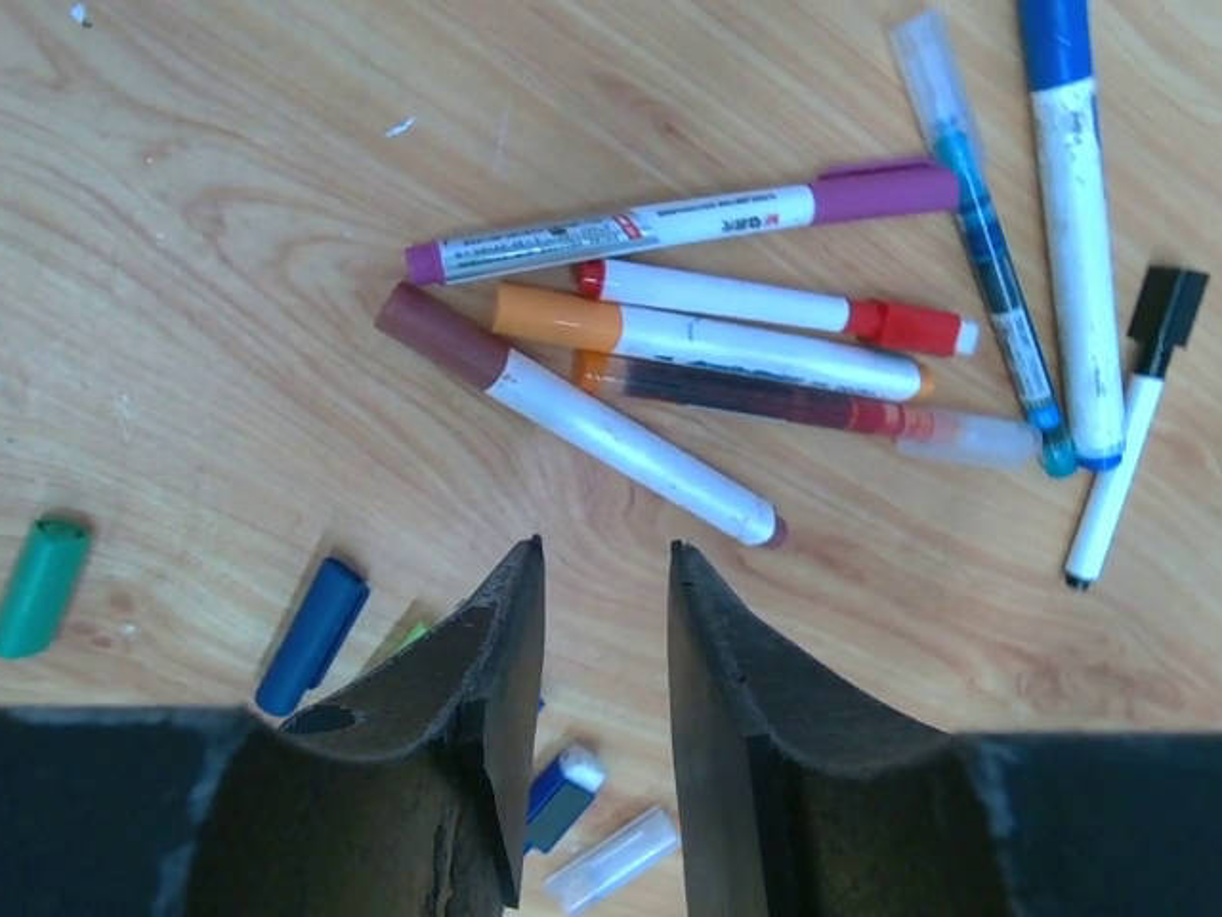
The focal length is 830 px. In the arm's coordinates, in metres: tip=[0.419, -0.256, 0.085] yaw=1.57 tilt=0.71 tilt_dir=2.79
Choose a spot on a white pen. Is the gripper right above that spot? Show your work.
White pen: at (1169, 295)
Where the gripper would land: (530, 471)
Gap right in the image ~ 0.189 m
Gap up in the image ~ 0.047 m
Image right, in the arm's axes = (cos(yaw), sin(yaw)) = (cos(1.57), sin(1.57)) = (0.001, 1.000)
Image up, in the arm's axes = (-sin(yaw), cos(yaw)) = (-1.000, 0.001)
Move = gap right * image right + gap up * image up = 0.189 * (0.001, 1.000) + 0.047 * (-1.000, 0.001) = (-0.047, 0.189) m
Target = tip + move = (0.419, -0.256) + (-0.047, 0.189) = (0.372, -0.067) m
Distance to move = sqrt((-0.047)**2 + 0.189**2) = 0.195 m
Lined up (within 0.02 m)? 0.195 >= 0.02, so no
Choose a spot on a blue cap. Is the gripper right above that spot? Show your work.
Blue cap: at (1056, 52)
Where the gripper would land: (530, 471)
Gap right in the image ~ 0.134 m
Gap up in the image ~ 0.107 m
Image right, in the arm's axes = (cos(yaw), sin(yaw)) = (cos(1.57), sin(1.57)) = (0.001, 1.000)
Image up, in the arm's axes = (-sin(yaw), cos(yaw)) = (-1.000, 0.001)
Move = gap right * image right + gap up * image up = 0.134 * (0.001, 1.000) + 0.107 * (-1.000, 0.001) = (-0.107, 0.134) m
Target = tip + move = (0.419, -0.256) + (-0.107, 0.134) = (0.312, -0.122) m
Distance to move = sqrt((-0.107)**2 + 0.134**2) = 0.171 m
Lined up (within 0.02 m)? 0.171 >= 0.02, so no
